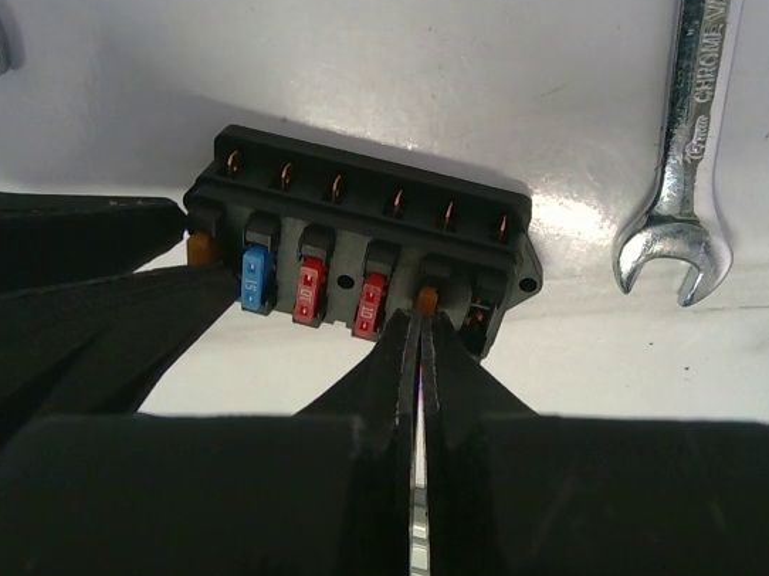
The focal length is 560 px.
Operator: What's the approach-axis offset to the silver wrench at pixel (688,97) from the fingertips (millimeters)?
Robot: ~40 millimeters
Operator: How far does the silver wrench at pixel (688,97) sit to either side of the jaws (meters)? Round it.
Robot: right by 0.07 meters
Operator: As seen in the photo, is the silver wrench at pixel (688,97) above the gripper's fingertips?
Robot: yes
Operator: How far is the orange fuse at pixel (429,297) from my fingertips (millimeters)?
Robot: ~9 millimeters
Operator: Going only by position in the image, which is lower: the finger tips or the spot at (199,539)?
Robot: the spot at (199,539)
